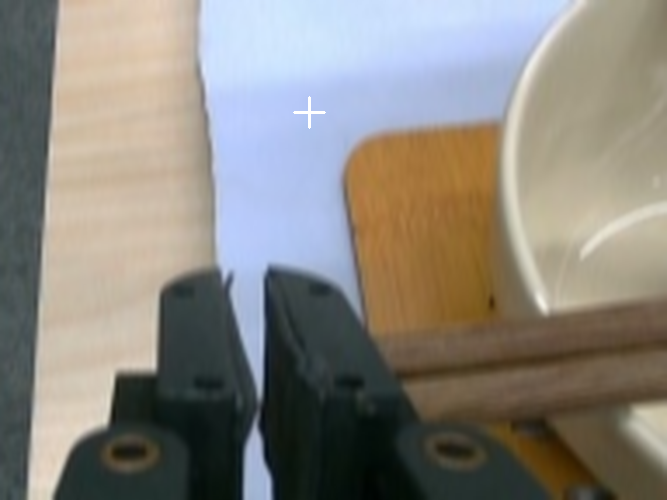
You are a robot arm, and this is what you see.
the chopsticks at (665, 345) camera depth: 107 mm
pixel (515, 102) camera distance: 136 mm
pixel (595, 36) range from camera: 153 mm
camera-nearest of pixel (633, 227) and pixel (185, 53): pixel (633, 227)
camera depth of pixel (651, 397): 99 mm
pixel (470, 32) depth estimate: 237 mm
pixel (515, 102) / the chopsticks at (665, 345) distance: 49 mm
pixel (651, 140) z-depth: 180 mm
